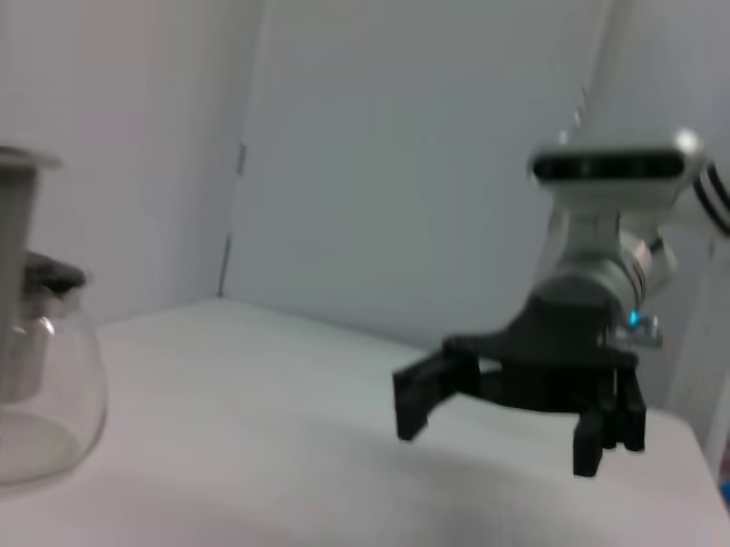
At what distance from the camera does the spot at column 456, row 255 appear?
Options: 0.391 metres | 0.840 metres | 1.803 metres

0.840 metres

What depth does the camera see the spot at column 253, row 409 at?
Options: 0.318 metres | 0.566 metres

0.566 metres

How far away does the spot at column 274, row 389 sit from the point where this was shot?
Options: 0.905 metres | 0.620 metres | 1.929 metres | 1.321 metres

0.620 metres

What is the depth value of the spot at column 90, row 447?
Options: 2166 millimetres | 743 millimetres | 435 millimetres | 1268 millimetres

435 millimetres

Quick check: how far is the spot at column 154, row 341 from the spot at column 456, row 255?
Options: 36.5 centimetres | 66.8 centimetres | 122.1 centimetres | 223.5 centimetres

36.5 centimetres

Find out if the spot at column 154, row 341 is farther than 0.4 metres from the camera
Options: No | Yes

Yes

